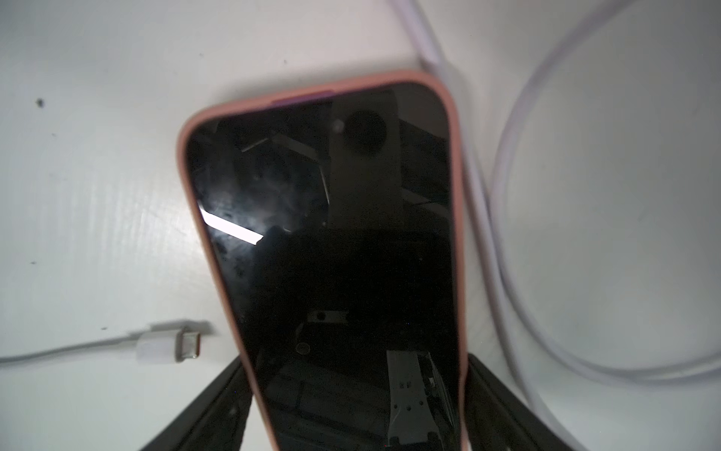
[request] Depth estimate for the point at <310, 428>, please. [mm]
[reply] Depth: 88mm.
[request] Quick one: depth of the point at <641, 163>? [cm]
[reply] Roughly 7.5cm from the viewpoint.
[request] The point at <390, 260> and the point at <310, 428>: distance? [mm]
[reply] Around 64mm.
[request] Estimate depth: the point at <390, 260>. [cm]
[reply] 7.4cm from the camera.
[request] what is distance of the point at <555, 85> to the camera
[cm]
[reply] It's 7.0cm away.
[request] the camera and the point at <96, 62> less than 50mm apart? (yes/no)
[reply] no
